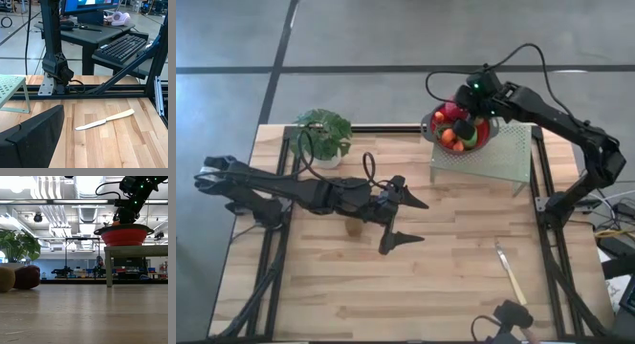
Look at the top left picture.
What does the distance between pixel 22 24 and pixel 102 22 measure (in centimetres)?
385.2

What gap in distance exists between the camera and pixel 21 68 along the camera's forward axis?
7.991 feet

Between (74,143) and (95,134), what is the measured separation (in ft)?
0.22

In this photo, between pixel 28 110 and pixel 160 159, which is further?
pixel 28 110

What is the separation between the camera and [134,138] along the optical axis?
0.45m

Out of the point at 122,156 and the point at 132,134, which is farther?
the point at 132,134

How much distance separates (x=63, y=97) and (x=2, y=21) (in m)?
4.29

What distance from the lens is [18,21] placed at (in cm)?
440.5

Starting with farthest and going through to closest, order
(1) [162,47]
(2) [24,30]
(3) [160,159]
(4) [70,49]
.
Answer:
(2) [24,30] > (4) [70,49] > (1) [162,47] > (3) [160,159]

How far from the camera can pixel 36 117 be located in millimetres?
90

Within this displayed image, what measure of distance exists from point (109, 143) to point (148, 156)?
112 millimetres

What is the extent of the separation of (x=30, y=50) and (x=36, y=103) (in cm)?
264.2

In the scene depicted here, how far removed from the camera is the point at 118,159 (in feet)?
1.28

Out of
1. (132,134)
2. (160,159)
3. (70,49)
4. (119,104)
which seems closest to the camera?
(160,159)

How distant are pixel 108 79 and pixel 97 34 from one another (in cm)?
29.5

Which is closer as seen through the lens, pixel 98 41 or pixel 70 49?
pixel 98 41

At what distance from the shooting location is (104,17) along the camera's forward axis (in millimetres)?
1063

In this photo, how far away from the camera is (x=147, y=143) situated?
1.401ft

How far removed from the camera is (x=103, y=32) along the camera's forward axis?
2.889ft

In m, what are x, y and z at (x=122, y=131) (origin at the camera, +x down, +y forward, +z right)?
(0.151, 0.468, 0.125)

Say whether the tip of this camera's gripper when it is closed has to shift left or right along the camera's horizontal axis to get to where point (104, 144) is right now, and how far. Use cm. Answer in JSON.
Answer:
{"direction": "right", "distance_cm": 3.4}

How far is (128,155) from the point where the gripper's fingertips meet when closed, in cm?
35.4

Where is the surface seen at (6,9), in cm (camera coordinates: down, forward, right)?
(-214.0, 467.4, -220.2)

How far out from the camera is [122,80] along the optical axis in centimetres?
71.8

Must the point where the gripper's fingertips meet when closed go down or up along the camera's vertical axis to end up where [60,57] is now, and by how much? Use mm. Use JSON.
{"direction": "up", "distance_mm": 112}

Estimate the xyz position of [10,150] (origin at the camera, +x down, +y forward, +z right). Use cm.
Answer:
(2.5, 6.0, -2.7)

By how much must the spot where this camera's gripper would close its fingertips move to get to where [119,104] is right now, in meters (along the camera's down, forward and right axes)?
(0.059, 0.469, 0.115)
